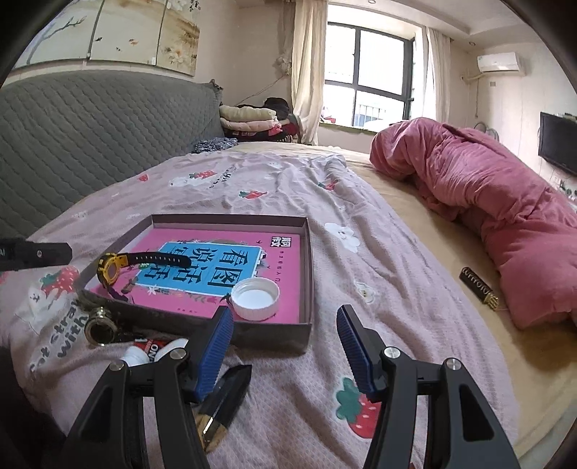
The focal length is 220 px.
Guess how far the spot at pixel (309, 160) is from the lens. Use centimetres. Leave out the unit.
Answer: 93.1
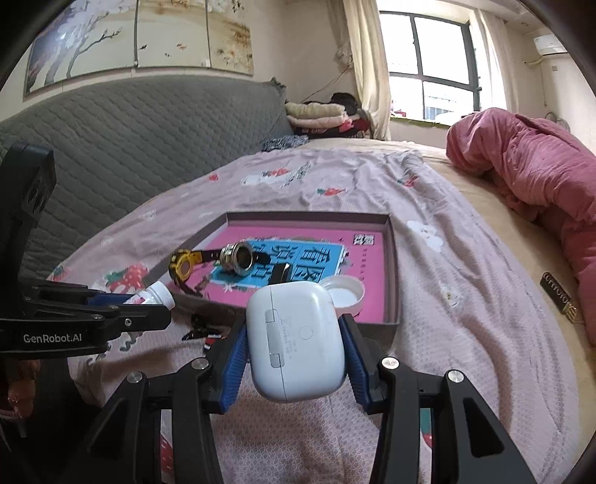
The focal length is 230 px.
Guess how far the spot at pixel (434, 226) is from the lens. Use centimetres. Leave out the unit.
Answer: 36.8
